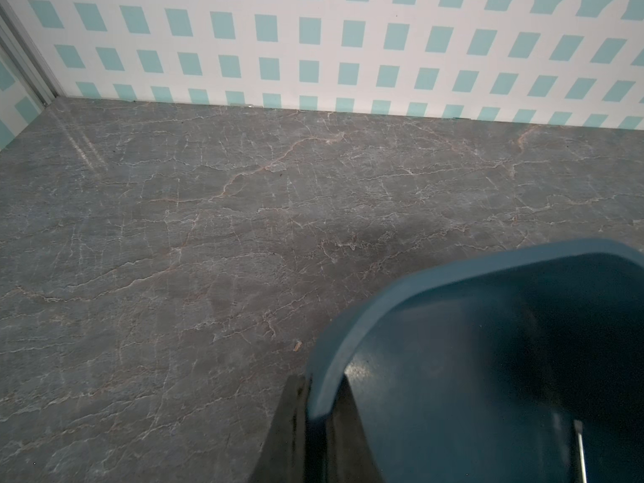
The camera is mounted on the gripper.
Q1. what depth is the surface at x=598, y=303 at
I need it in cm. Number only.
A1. 13.5

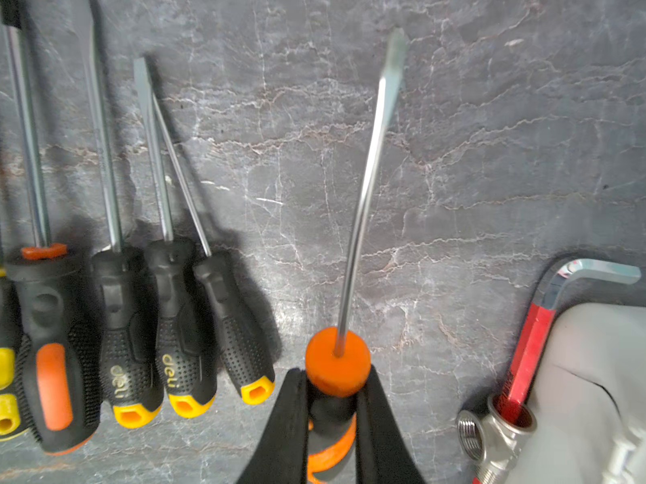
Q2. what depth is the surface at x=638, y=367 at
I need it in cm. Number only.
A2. 11.7

